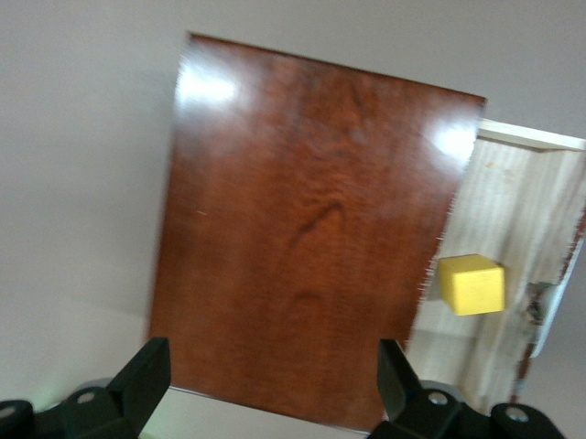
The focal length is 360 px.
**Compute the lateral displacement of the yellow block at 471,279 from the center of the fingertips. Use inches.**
Right: 7.5 inches

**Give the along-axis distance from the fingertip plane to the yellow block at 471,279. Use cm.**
About 20.0 centimetres

